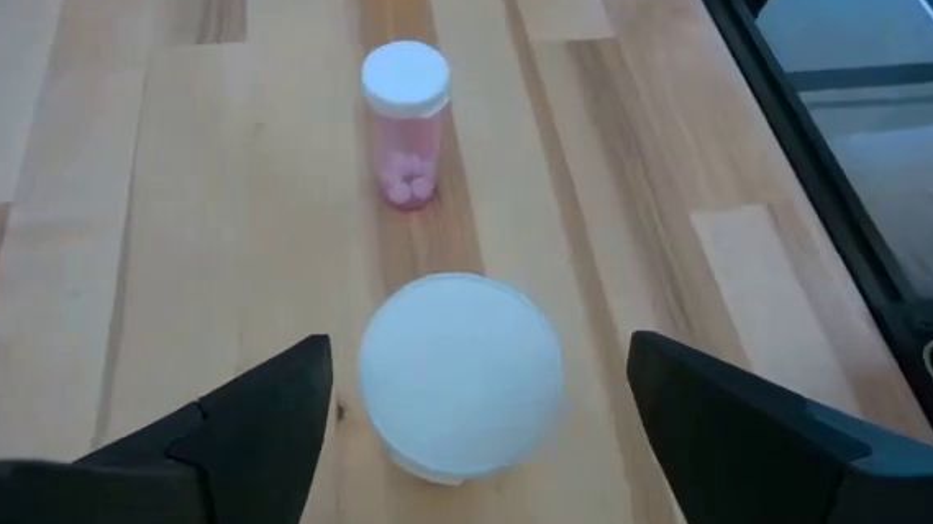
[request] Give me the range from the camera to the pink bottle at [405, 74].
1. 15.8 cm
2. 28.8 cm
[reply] 1
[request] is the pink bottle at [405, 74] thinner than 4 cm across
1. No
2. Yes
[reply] 2
